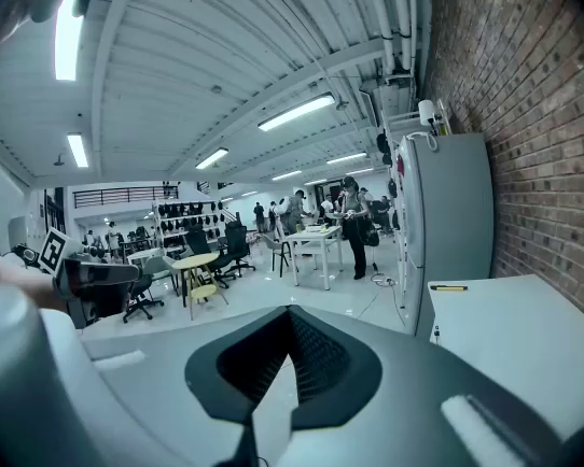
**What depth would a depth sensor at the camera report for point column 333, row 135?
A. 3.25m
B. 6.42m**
A. 3.25m

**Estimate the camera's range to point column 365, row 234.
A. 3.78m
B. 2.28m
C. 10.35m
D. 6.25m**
B. 2.28m

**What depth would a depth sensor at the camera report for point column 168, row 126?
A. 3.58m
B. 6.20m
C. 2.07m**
C. 2.07m

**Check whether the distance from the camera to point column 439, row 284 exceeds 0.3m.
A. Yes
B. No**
A. Yes

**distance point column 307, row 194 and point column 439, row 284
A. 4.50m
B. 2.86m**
A. 4.50m

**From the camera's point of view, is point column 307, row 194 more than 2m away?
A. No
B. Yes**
B. Yes

